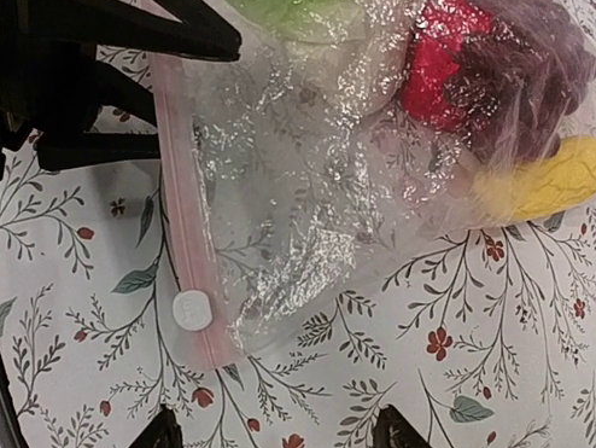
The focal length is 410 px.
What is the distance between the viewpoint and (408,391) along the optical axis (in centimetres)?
22.4

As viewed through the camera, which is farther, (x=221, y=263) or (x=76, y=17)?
(x=221, y=263)

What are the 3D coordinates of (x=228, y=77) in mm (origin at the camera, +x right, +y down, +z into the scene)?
(-43, -92, 244)

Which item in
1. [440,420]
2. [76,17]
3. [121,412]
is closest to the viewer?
[76,17]

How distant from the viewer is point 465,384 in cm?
22.9

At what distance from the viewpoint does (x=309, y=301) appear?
231mm

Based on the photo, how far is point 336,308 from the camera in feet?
0.76

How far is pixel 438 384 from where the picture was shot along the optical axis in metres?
0.23

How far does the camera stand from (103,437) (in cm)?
19.2

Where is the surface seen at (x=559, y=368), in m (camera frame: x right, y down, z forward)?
(0.186, 0.102, 0.240)

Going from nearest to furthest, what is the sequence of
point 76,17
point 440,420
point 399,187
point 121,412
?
point 76,17 < point 121,412 < point 440,420 < point 399,187

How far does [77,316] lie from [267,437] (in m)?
0.13

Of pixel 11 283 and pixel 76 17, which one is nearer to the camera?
pixel 76 17

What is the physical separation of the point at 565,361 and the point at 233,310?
9.23 inches

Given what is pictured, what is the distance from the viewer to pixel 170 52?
132 mm

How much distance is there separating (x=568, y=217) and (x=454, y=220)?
0.370ft

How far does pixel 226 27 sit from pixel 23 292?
0.19m

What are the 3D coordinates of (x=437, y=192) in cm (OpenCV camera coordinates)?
(9.1, -2.0, 25.9)

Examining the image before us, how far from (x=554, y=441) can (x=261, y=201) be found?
0.27 metres

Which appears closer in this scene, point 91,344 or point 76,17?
point 76,17

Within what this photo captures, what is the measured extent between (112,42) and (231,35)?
4.5cm

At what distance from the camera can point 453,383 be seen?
22.9 centimetres

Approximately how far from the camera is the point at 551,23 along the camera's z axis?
0.19 metres
